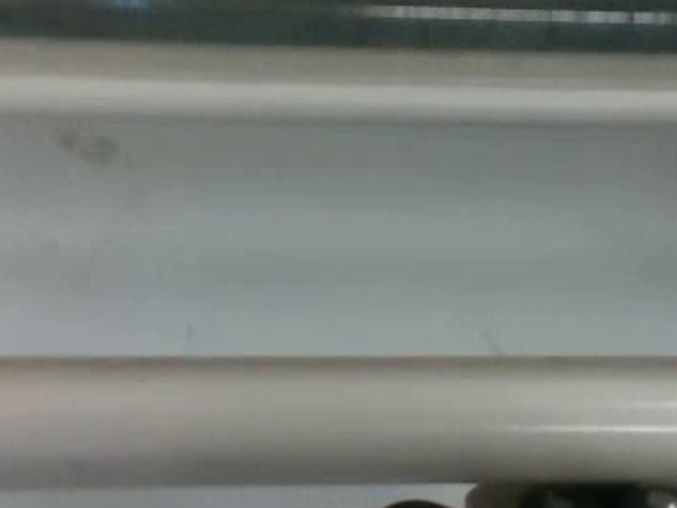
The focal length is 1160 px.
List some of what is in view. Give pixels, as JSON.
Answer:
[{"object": "handle bar", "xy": [370, 420]}]

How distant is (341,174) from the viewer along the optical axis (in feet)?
1.196

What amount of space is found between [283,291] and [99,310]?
0.053m

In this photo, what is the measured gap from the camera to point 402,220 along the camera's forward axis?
354 mm

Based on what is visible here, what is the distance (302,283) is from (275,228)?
21mm

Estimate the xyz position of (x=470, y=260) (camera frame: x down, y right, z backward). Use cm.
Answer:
(0.2, 3.9, -34.7)

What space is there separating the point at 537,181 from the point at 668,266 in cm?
4.9

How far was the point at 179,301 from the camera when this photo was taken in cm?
33.6

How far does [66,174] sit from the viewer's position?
1.198 feet

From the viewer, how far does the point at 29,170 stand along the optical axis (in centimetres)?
36.6

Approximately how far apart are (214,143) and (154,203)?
1.20 inches

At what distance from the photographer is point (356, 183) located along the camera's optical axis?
36.3cm

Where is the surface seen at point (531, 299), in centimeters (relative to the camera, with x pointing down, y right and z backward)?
(1.3, 5.7, -33.9)

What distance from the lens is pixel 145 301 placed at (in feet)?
1.100

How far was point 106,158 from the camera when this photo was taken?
1.212 feet
